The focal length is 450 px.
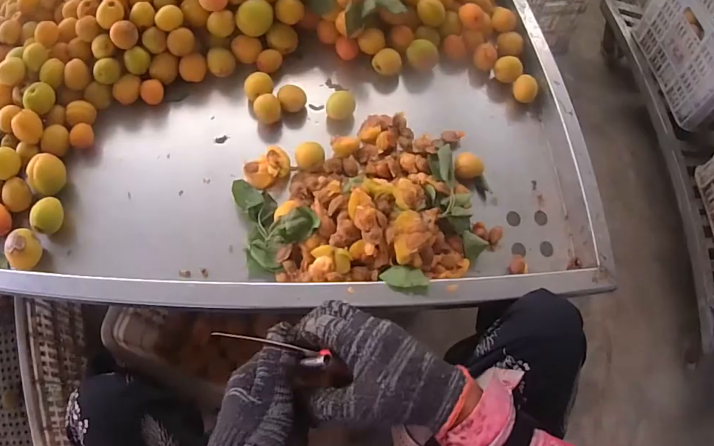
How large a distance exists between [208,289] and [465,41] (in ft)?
1.563

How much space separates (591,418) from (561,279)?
610 mm

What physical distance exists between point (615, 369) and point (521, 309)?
639 mm

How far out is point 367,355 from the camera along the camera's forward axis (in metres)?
0.309

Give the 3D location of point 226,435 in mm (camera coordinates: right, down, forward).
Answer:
(-87, 155, 284)

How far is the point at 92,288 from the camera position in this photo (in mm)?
391

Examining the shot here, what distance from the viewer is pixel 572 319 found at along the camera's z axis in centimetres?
39.6

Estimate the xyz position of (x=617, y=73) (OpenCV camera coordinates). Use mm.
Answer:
(763, -395, 1054)

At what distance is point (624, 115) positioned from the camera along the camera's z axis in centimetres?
100.2

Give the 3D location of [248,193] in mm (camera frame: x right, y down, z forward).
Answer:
(-121, -33, 486)

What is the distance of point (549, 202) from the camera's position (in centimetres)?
53.5

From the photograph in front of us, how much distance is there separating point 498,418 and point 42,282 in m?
0.460

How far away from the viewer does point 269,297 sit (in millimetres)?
404

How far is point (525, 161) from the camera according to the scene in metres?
0.562

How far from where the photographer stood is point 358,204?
1.483 feet

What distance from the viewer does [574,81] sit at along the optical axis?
1063 mm

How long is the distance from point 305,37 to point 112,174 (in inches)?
12.96
